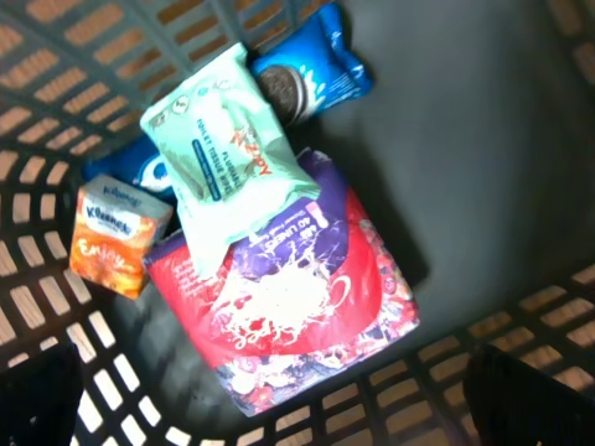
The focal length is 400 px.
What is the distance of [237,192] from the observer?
20.5 centimetres

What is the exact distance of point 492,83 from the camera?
278 mm

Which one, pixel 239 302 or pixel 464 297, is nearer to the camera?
pixel 239 302

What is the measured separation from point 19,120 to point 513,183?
0.304m

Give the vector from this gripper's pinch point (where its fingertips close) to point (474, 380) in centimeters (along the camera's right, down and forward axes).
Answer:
(4.8, 0.3, 0.0)

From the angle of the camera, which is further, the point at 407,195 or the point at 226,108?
the point at 407,195

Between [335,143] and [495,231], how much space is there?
0.125m

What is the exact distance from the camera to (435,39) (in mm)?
277

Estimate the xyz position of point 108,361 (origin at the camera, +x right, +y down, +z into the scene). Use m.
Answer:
(-0.129, 0.094, 0.265)

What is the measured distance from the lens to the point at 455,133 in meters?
0.281

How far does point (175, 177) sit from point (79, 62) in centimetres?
7.3

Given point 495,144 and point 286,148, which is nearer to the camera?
point 286,148

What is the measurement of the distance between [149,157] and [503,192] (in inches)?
9.48

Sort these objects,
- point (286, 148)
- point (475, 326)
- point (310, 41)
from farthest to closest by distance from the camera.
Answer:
1. point (475, 326)
2. point (310, 41)
3. point (286, 148)

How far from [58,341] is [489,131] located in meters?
0.309

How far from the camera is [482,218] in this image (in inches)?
11.22

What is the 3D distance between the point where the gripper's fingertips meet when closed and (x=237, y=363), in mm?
157

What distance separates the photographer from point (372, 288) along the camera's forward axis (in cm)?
23.6

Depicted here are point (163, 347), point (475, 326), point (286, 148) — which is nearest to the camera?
point (286, 148)

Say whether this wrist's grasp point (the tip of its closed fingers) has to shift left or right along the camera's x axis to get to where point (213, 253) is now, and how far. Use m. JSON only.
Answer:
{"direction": "left", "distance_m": 0.038}

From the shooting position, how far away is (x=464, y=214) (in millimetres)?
285

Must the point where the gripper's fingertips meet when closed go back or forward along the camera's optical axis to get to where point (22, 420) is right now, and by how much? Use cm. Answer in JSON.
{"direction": "back", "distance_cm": 2.0}

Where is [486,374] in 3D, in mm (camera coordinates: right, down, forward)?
(41, 33, 89)

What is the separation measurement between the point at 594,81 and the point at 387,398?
0.234 m

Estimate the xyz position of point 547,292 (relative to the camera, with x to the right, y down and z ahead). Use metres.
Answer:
(0.162, 0.046, 0.271)

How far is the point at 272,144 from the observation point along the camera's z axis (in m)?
0.224

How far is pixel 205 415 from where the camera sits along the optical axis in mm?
299
